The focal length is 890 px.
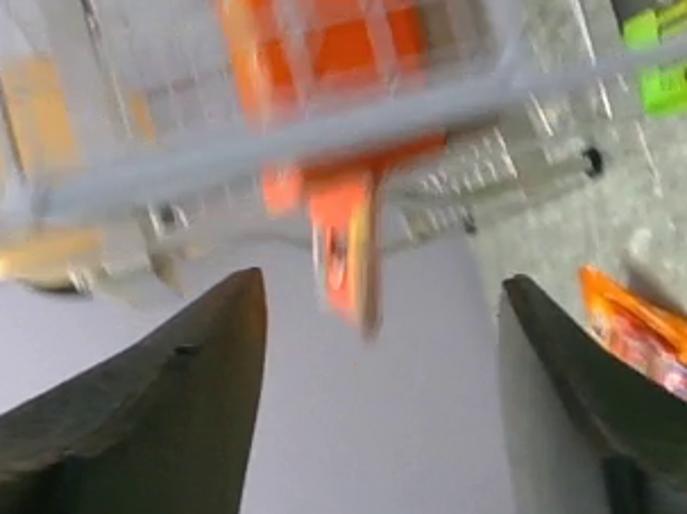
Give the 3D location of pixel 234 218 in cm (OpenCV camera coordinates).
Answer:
(-12.8, -4.8, 107.7)

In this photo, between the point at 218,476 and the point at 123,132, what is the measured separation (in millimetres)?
583

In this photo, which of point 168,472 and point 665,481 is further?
point 168,472

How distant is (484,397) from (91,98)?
0.64 m

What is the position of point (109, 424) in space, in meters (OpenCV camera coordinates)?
(-0.021, 0.015, 0.086)

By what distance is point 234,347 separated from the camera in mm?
127

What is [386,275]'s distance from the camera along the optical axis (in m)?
1.10

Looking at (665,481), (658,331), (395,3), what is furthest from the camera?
(658,331)

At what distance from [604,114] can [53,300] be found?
0.68m

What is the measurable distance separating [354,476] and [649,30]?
0.77m

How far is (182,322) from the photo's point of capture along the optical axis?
0.12m

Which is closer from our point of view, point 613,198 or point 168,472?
point 168,472

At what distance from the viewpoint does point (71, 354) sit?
1.05m

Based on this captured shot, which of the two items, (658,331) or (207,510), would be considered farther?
(658,331)

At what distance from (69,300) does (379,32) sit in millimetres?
971

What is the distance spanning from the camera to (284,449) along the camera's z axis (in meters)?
1.07

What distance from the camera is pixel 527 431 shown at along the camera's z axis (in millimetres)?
117

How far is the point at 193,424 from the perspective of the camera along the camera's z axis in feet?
0.35

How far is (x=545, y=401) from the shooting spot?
3.91 inches

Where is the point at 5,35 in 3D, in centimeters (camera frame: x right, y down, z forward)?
(-28.2, -18.7, 75.4)

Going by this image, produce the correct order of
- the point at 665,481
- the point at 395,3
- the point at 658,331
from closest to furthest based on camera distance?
the point at 665,481 → the point at 395,3 → the point at 658,331

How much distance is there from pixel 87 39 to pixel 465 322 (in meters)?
0.61

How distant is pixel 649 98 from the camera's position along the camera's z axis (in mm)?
436
